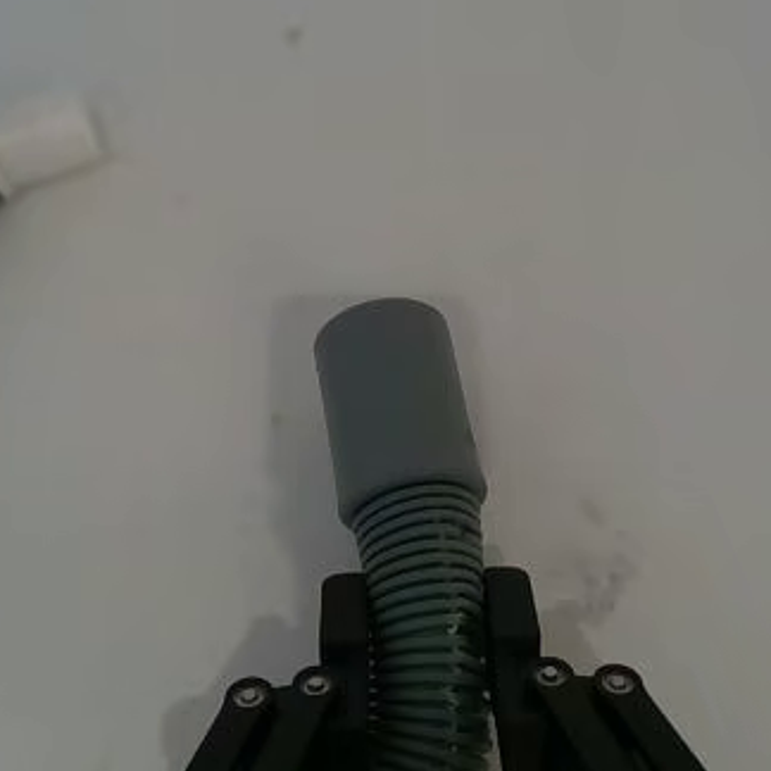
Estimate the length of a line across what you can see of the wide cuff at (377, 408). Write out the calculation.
Real size ≈ 2.7 cm
Edges: (324, 420), (463, 390)
Apparent size = √((463 − 324)² + (420 − 390)²) = 142 px
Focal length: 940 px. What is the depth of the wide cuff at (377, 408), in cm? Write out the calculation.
Distance = focal length × real size / apparent size = 940 × 2.7 / 142 = 17.9 cm
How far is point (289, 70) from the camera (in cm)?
24.0
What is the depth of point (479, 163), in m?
0.231
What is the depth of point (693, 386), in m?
0.209
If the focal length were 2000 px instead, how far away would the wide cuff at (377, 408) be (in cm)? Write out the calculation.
Distance = focal length × real size / apparent size = 2000 × 2.7 / 142 = 38.0 cm
